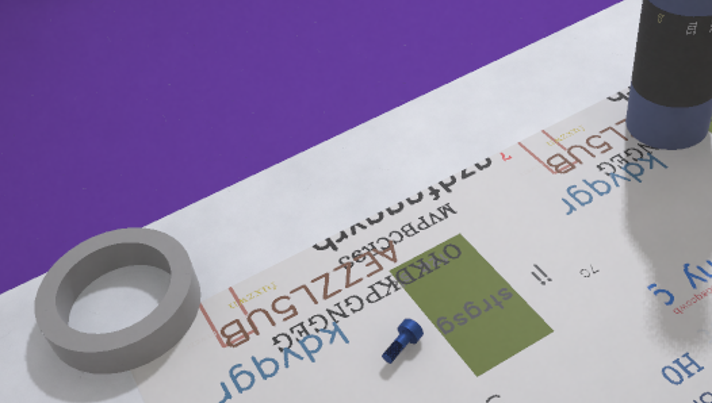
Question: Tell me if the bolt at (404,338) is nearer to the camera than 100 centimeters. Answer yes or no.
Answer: yes

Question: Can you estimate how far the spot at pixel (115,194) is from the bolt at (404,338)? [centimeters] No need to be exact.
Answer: 123

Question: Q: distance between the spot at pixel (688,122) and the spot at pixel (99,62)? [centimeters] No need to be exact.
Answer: 162

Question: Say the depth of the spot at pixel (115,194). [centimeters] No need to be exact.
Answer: 164

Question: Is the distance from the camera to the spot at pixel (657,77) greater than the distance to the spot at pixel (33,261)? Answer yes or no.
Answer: no

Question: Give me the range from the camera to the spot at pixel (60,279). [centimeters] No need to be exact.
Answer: 57

